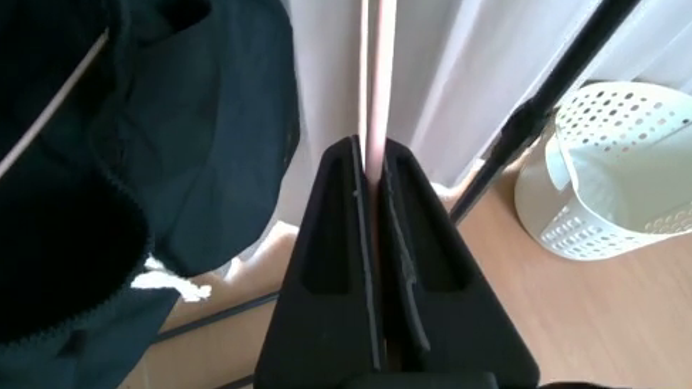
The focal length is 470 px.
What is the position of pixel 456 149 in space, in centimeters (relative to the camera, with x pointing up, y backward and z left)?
(10.8, -112.0, -26.3)

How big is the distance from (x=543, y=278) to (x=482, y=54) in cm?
69.5

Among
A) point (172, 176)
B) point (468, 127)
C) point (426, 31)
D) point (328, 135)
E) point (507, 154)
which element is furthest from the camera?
point (468, 127)

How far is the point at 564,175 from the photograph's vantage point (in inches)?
40.13

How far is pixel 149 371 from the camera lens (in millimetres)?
1104

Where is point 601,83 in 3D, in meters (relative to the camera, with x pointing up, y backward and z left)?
(0.265, -1.102, -0.604)

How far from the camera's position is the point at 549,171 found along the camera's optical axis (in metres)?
1.04

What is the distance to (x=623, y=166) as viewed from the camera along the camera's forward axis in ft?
4.29

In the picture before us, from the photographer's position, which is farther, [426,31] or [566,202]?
[566,202]

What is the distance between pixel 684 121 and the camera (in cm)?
112.6

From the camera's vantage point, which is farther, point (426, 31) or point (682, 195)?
point (682, 195)

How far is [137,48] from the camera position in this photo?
0.26m

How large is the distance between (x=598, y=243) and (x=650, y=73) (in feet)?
1.40

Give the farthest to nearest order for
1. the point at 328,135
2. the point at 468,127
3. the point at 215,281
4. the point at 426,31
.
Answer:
the point at 215,281 > the point at 468,127 > the point at 328,135 > the point at 426,31

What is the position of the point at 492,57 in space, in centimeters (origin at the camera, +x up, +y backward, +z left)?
(24.2, -81.5, -25.6)

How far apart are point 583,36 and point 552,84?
51 millimetres

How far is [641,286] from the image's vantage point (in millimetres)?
1253

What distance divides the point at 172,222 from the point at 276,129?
0.18 metres

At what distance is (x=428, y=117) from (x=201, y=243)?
716 mm

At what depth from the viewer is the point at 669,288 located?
4.114 ft

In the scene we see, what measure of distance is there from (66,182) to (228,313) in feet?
3.19

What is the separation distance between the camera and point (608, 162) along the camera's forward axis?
132.6 cm

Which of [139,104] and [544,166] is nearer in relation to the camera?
[139,104]
